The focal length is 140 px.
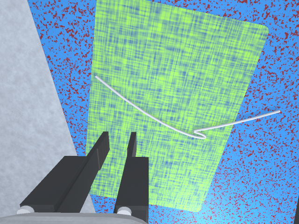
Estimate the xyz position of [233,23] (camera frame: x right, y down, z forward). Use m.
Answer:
(0.187, -0.199, 0.323)

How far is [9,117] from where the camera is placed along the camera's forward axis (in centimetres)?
131.4

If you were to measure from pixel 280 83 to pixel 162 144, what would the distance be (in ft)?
1.102

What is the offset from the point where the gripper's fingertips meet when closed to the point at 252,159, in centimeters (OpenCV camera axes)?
(32.8, 11.4, 29.0)

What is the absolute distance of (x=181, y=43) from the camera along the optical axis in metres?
0.337

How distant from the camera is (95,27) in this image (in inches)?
13.06

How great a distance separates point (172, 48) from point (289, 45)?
0.269m

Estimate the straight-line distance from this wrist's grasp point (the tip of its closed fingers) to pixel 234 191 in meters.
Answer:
0.492

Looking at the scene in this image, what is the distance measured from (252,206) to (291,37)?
0.501 meters

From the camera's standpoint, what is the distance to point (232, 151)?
0.415 metres

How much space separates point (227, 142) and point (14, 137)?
179.0 cm

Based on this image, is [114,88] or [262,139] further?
[262,139]

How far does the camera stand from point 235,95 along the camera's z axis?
368mm

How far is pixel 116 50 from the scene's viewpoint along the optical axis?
1.129 ft

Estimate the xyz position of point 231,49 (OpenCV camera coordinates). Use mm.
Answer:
(192, -147, 338)

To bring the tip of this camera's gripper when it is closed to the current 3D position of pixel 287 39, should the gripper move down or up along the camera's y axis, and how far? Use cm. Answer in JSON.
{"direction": "up", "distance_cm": 19.3}

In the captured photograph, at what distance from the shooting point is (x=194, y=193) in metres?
0.459

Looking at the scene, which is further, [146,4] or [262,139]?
[262,139]

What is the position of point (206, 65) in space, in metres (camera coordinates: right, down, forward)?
(0.139, -0.113, 0.349)

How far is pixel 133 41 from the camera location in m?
0.338

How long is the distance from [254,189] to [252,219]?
0.124 m

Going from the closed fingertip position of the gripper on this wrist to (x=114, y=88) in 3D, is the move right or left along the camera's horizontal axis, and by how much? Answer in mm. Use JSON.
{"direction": "left", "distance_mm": 64}

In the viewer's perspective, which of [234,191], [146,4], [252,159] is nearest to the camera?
[146,4]

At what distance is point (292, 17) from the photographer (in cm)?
31.8

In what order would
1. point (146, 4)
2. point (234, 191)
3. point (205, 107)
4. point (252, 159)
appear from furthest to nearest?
point (234, 191), point (252, 159), point (205, 107), point (146, 4)

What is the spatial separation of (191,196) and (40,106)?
1407 mm
